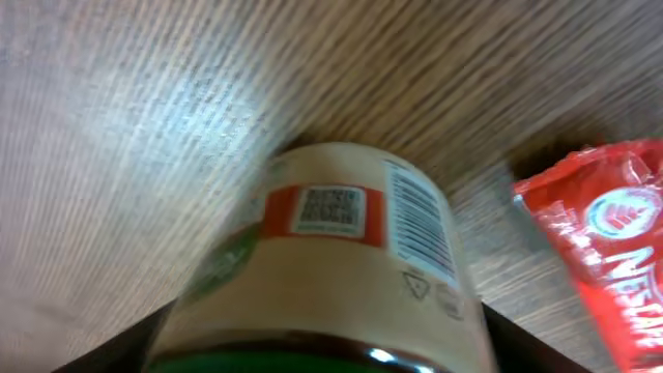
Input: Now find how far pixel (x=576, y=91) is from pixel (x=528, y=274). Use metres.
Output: 0.063 metres
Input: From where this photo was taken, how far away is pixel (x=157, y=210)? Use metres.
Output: 0.124 metres
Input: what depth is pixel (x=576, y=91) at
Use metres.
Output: 0.081 metres
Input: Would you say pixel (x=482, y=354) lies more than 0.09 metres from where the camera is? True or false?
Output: false
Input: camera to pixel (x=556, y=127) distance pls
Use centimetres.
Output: 8.6 centimetres
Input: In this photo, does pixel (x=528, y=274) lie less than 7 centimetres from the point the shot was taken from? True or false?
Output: false
